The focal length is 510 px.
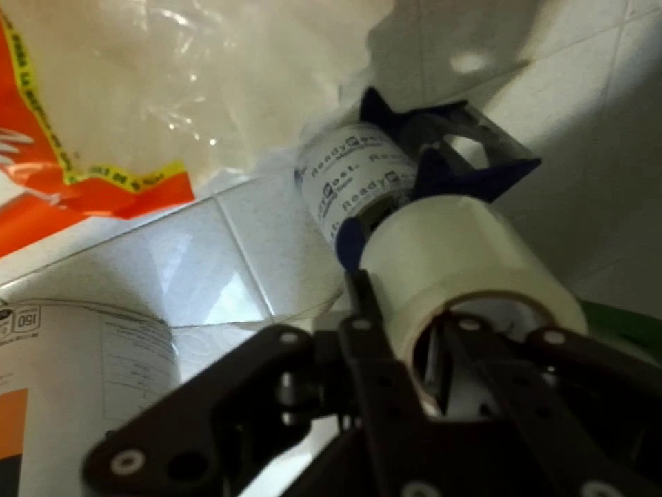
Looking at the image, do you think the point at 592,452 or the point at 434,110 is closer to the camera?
the point at 592,452

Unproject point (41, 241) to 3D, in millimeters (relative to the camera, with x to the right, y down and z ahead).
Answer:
(-128, -3, 214)

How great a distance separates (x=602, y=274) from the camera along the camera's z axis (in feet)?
1.393

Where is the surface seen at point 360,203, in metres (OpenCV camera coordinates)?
(0.011, -0.017, 0.196)

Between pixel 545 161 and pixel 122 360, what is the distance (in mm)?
263

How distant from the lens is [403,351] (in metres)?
0.140

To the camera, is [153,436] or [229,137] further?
[229,137]

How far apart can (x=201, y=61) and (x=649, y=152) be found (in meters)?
0.315

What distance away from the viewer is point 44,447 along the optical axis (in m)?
0.181

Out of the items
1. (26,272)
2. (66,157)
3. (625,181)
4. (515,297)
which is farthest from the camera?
(625,181)

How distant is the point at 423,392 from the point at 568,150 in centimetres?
23.2

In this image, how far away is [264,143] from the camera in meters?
0.157

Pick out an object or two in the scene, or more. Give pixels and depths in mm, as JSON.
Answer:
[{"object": "blue dispenser", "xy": [454, 172], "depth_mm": 198}, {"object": "printed roll", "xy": [354, 172], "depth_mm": 204}, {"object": "tape", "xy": [460, 256], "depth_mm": 145}]

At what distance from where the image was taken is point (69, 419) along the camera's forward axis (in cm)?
19.3

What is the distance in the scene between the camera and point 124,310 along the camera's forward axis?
257 millimetres

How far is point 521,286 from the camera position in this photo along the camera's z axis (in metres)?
0.140

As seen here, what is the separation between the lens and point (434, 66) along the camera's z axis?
9.35 inches

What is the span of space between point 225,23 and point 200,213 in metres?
0.108
